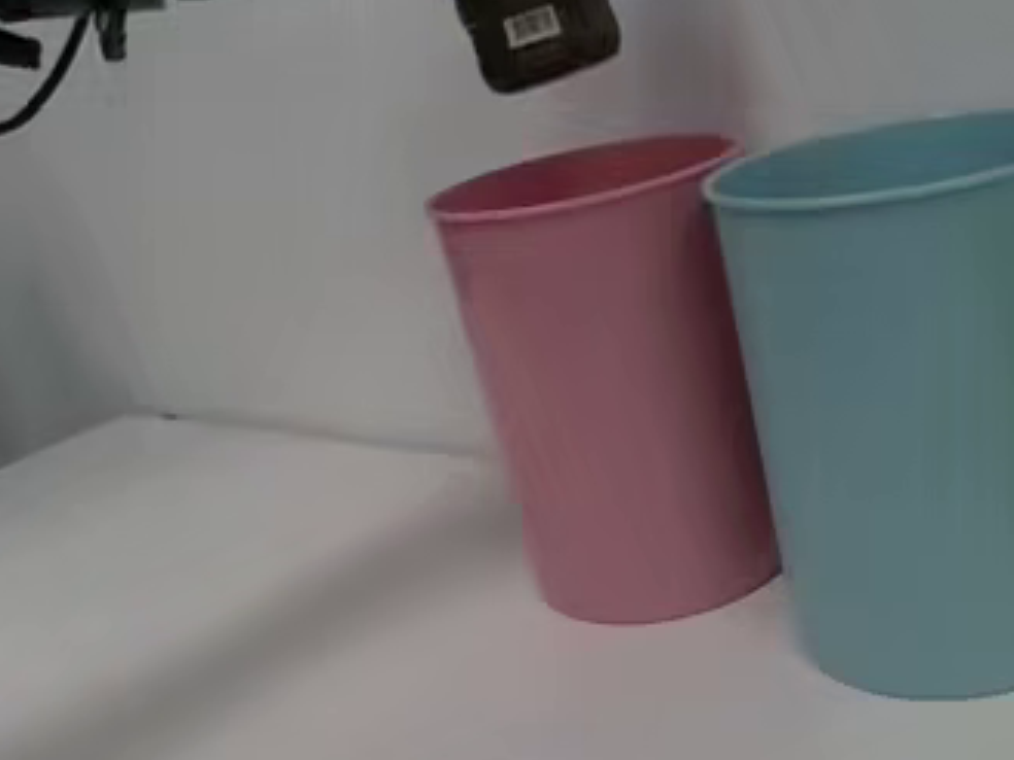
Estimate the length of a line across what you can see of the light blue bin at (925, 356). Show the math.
Physical size ≈ 24.6 cm
Edges: (895, 128), (989, 692)
Size in pixels = √((989 − 895)² + (692 − 128)²) = 572 px
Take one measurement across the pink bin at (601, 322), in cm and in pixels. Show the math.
Physical size ≈ 24.1 cm
Edges: (578, 153), (684, 614)
Size in pixels = √((684 − 578)² + (614 − 153)²) = 473 px
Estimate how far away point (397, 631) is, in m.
0.640
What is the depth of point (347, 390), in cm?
90.9
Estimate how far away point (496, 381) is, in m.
0.560
